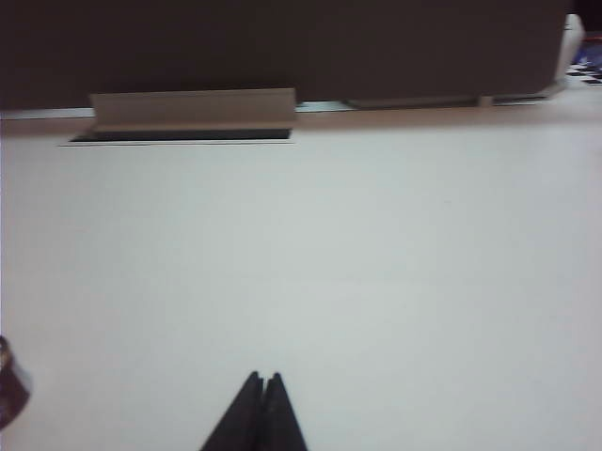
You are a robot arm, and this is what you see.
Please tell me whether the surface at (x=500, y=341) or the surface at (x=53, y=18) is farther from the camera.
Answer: The surface at (x=53, y=18).
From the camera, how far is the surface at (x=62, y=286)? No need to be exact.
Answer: 15 inches.
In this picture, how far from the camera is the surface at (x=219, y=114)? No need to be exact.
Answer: 29 inches.
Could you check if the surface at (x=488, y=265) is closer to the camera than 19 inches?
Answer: Yes.
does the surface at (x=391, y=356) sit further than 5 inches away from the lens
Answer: Yes.
